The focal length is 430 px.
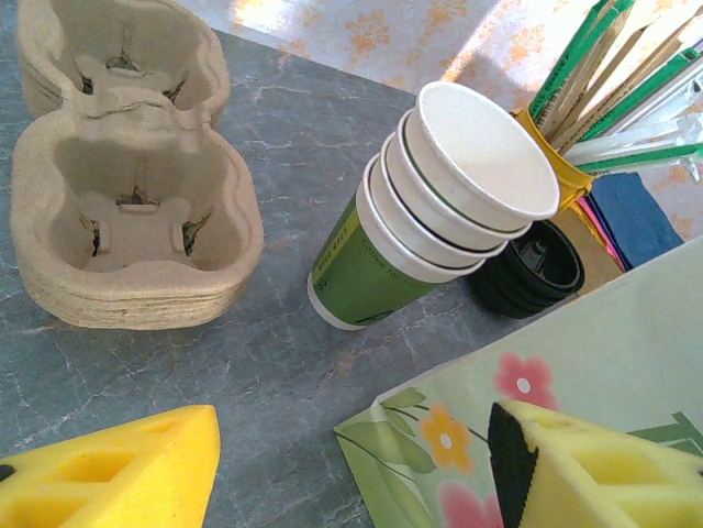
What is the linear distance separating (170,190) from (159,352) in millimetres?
92

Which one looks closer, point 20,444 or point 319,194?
point 20,444

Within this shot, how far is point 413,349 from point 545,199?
16.5 centimetres

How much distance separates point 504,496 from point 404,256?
0.15 m

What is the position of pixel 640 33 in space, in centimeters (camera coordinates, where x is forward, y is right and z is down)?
(37.5, 25.8, -20.3)

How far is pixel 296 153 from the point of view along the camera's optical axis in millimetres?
386

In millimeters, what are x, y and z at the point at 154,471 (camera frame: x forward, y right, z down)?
(67, -30, 32)

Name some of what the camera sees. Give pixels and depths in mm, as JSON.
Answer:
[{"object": "table", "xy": [287, 375], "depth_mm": 275}]

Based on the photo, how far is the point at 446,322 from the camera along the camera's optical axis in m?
0.37

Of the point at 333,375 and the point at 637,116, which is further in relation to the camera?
the point at 637,116

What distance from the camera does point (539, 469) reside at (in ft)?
0.23

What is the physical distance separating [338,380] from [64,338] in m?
0.16

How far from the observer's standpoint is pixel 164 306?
19.3 cm

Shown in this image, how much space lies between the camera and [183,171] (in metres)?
0.24

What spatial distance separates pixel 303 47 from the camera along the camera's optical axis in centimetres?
48.8

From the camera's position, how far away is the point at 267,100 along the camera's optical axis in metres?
0.41

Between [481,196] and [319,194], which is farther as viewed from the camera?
[319,194]

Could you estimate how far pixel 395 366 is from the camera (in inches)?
12.56
